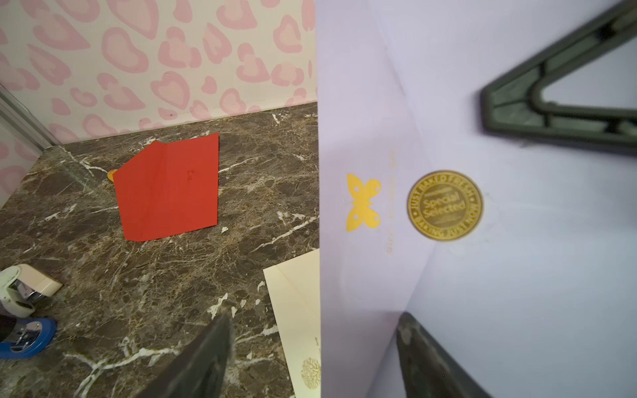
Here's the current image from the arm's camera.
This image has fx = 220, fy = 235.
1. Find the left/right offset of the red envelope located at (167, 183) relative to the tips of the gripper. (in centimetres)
24.7 to the left
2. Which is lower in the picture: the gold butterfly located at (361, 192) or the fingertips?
the fingertips
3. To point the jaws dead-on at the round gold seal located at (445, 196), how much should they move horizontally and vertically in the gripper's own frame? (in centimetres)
4.7 to the right and 5.3 up
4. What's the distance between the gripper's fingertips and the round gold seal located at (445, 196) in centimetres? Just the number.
7.2
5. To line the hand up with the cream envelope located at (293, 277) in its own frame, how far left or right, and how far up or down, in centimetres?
2.3 to the left and 12.4 down
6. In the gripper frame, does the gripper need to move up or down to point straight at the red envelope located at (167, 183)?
down
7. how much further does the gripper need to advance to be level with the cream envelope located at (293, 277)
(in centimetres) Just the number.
14.9
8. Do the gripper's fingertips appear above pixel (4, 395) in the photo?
yes
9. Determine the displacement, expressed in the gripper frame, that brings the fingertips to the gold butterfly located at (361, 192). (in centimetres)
2.0 to the right, 5.0 up and 1.7 forward
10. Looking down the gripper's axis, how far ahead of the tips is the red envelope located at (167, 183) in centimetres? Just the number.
29.0
